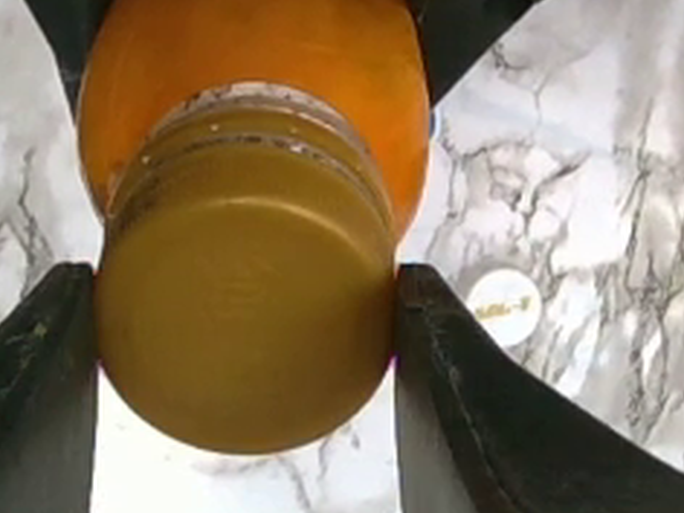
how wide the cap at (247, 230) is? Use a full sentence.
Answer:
Width-wise, the cap at (247, 230) comes in at 0.035 metres.
